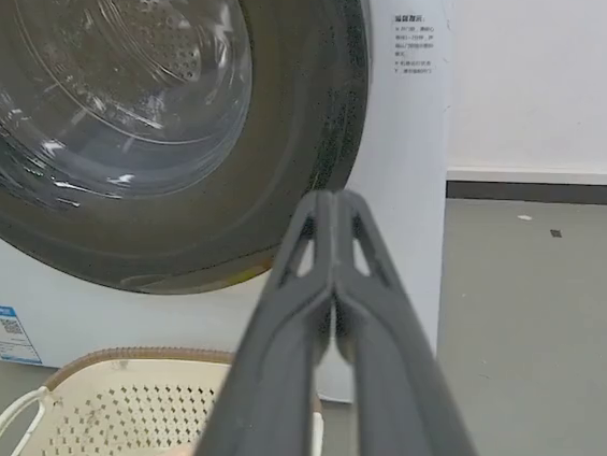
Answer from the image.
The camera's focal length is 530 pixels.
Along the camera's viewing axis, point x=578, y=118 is ninety-one centimetres out.
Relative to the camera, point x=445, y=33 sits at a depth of thirty-eight centimetres.
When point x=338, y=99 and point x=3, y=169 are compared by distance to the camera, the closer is point x=338, y=99.
